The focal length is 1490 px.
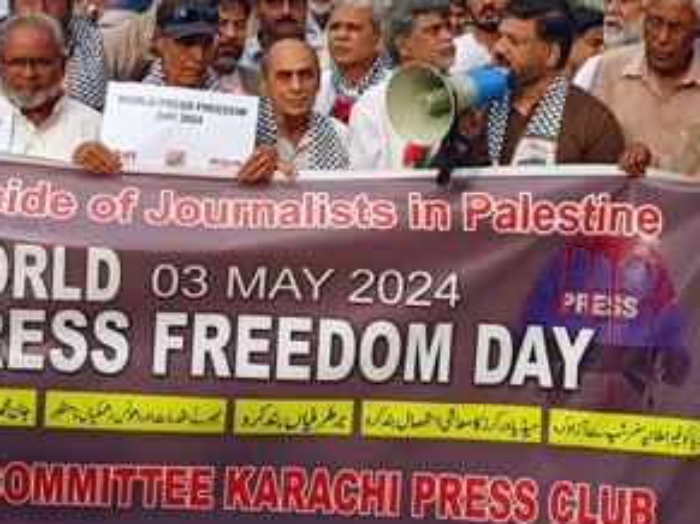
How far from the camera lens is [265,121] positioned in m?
4.73

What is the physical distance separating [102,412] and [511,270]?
4.22 ft

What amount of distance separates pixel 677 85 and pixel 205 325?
78.9 inches

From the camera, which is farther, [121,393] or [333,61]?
[333,61]

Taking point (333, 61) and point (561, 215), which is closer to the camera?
point (561, 215)

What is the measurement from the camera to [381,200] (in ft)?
14.6

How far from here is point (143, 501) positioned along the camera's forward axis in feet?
14.7

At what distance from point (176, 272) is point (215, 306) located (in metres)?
0.15

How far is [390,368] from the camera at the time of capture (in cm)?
445

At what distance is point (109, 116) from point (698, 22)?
6.90 ft

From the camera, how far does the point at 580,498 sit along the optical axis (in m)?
4.50

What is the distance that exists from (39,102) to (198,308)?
0.86 meters

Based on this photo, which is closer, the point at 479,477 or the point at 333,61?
the point at 479,477

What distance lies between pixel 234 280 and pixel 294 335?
0.24 meters

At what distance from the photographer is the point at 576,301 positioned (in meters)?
4.45

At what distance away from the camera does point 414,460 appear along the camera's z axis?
4.48 metres

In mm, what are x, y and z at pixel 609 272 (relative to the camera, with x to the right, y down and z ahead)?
(777, 31, 4460)

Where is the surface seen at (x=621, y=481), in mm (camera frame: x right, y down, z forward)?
(813, 656, 4502)

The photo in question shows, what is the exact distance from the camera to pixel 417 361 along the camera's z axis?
4.46 metres

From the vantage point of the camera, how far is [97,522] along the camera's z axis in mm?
4469

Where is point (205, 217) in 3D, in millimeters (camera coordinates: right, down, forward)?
(-430, -133, 4418)
